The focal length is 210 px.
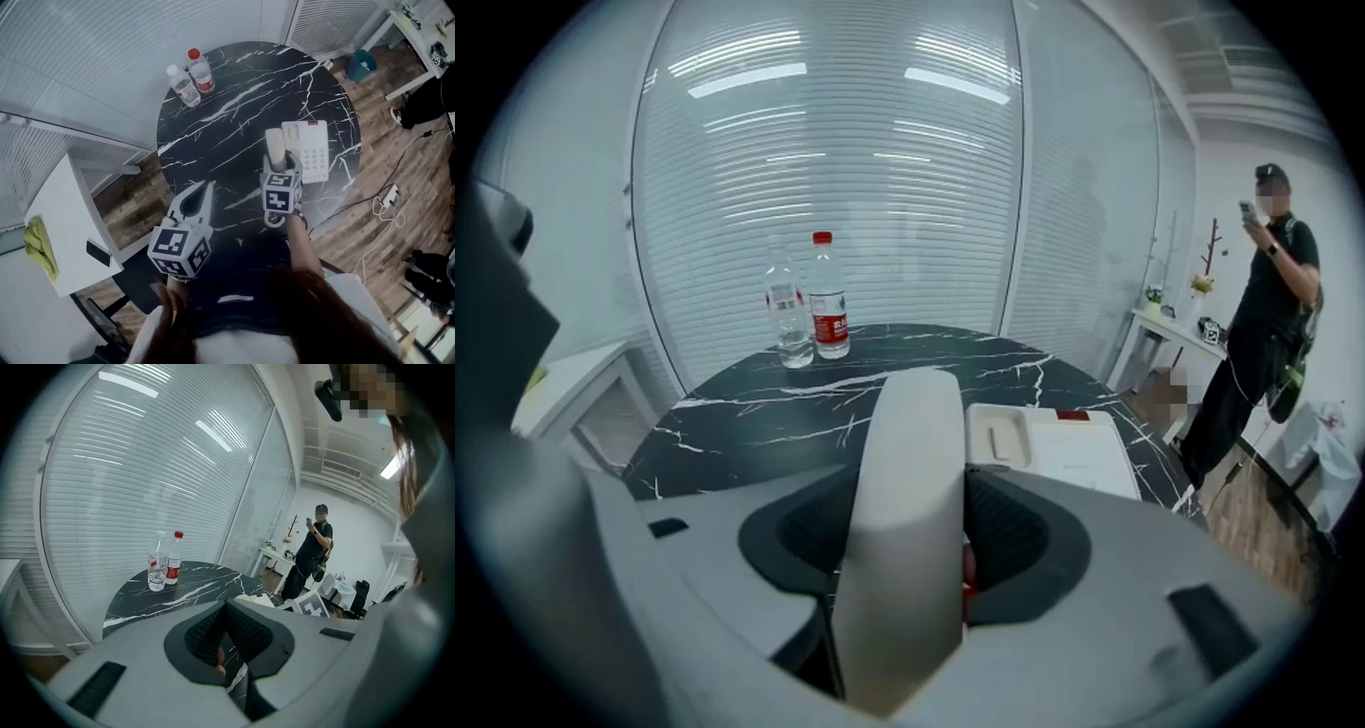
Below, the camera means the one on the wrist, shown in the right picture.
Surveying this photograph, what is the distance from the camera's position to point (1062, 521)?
4.7 cm

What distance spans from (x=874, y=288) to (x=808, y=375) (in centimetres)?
31.0

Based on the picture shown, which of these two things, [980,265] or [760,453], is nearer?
[760,453]

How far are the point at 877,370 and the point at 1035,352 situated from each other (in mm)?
365

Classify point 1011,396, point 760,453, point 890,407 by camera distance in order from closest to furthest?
point 890,407
point 760,453
point 1011,396

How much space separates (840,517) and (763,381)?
1.055 ft

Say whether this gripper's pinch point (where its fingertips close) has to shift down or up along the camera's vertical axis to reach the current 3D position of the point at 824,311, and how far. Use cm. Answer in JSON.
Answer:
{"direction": "up", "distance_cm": 13.4}

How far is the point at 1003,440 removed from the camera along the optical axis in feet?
0.529

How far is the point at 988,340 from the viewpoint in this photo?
1.652 ft

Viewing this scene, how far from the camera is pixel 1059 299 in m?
0.708

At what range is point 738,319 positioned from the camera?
481mm

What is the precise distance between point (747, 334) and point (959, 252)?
63.1cm

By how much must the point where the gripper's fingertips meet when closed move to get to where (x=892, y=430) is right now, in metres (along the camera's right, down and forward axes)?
(-0.003, -0.015, 0.005)

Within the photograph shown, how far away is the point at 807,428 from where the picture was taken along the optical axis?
0.241 metres

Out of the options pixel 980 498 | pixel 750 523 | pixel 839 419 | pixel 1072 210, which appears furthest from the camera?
pixel 1072 210

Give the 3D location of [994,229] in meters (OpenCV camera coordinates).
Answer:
(0.242, -0.379, 0.543)

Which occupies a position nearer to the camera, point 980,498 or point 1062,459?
point 980,498

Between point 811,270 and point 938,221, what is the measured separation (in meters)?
0.365

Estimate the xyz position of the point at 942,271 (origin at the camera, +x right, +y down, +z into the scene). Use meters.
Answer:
(0.086, -0.246, 0.572)

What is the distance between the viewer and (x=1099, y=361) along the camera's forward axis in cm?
102.8

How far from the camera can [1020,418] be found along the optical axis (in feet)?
0.575

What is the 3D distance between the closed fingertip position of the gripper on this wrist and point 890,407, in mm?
30

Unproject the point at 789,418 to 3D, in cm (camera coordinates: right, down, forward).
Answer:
(-16.1, 7.7, 25.2)

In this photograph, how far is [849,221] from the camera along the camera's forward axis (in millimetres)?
451

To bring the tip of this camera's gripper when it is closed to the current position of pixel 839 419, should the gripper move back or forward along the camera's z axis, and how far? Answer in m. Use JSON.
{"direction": "forward", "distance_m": 0.151}

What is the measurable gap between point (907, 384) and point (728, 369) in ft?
1.350

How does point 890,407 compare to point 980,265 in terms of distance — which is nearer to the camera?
point 890,407
